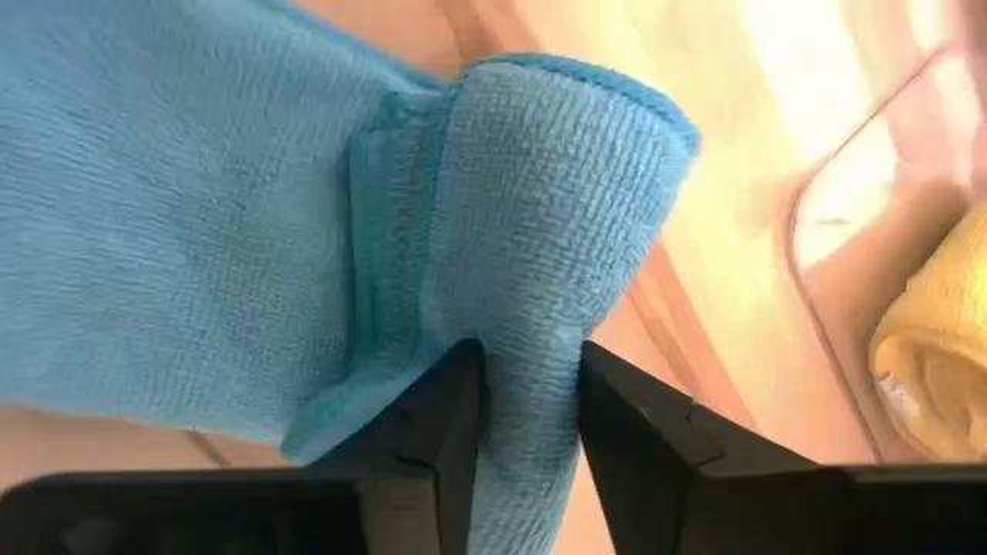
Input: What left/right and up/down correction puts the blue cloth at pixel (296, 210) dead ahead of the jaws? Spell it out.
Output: Six centimetres left / three centimetres up.
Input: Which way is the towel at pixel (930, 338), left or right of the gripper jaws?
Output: Right.
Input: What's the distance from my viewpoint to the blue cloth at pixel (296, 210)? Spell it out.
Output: Twelve centimetres.
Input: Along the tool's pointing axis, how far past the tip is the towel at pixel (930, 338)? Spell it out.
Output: Eight centimetres.
